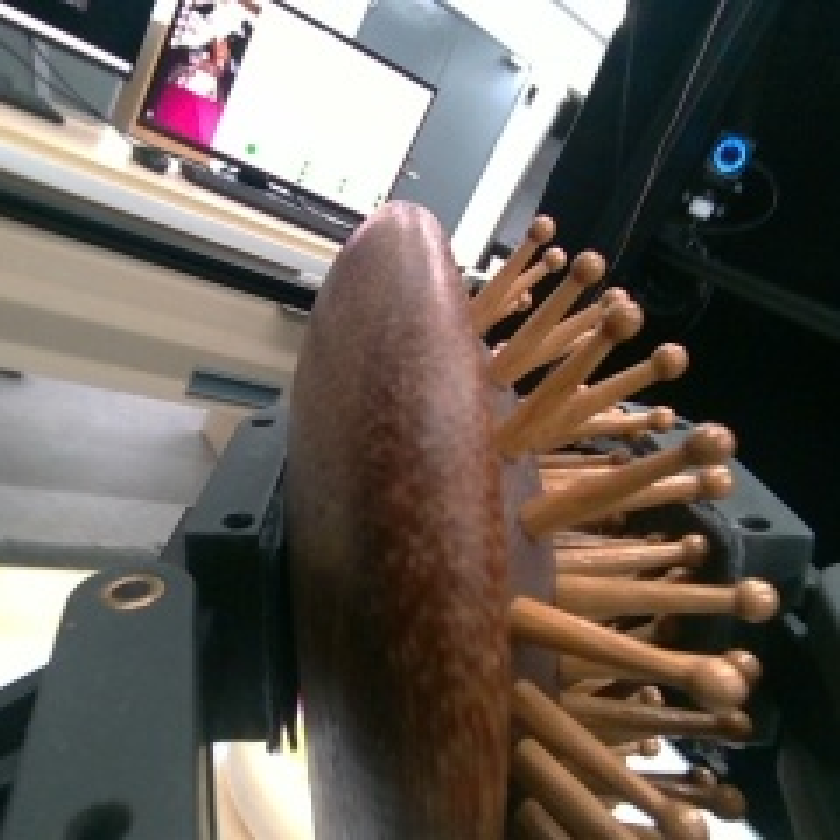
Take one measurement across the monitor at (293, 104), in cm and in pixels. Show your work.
True size: about 60.2 cm
Opposite edges: (166, 41), (404, 160)
Size in the image = sqrt((404 - 166)^2 + (160 - 41)^2) = 266 px
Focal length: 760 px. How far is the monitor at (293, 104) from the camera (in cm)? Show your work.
Distance from the camera = focal length * true size / size in the image = 760 * 60.2 / 266 = 172.0 cm
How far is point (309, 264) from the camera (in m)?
1.548
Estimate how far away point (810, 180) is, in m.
1.343
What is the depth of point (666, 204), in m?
1.457
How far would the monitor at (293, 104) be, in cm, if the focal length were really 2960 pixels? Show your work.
Distance from the camera = focal length * true size / size in the image = 2960 * 60.2 / 266 = 669.9 cm
